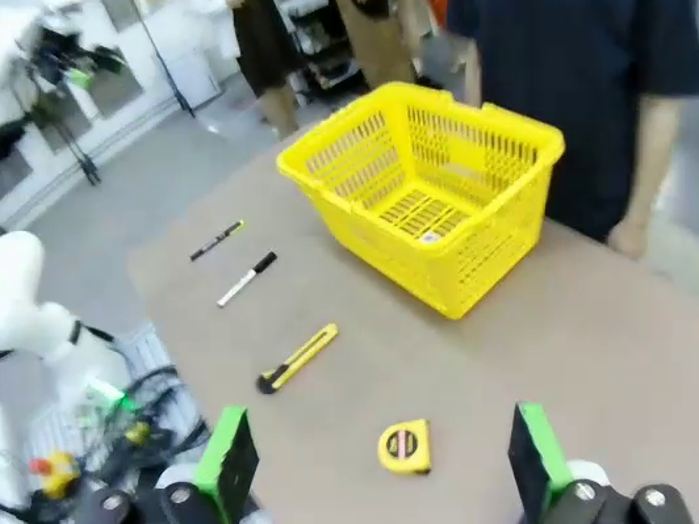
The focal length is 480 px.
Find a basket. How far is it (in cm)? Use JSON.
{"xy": [423, 193], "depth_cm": 83.7}
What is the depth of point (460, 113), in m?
0.667
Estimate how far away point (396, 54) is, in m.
2.075
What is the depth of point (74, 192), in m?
3.464
